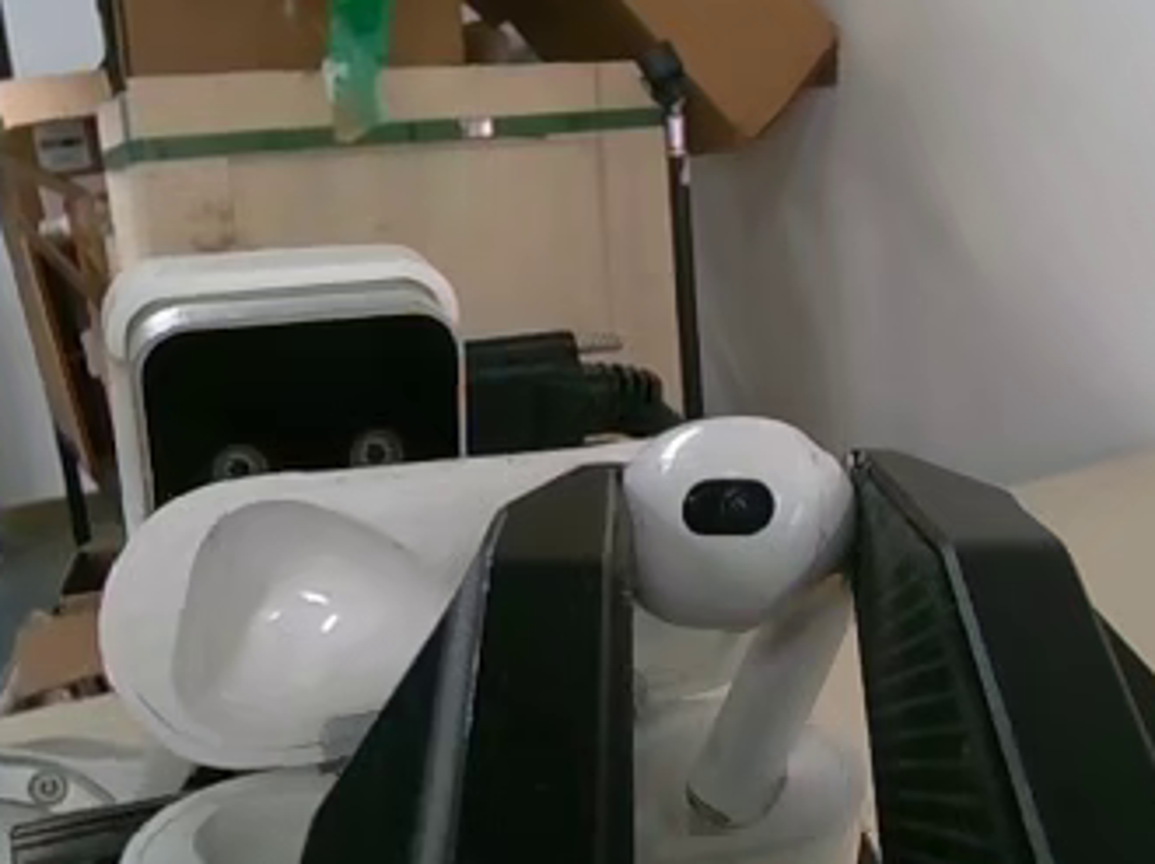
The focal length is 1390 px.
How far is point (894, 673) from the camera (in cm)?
8.1
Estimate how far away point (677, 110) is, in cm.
105.3
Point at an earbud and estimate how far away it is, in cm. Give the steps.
Pixel: (740, 508)
Endpoints: (729, 417), (755, 625)
Apparent size = √((755 - 729)² + (625 - 417)²) = 210 px
True size ≈ 1.5 cm
Distance = focal length × true size / apparent size = 1390 × 1.5 / 210 = 9.9 cm
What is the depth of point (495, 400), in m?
0.21
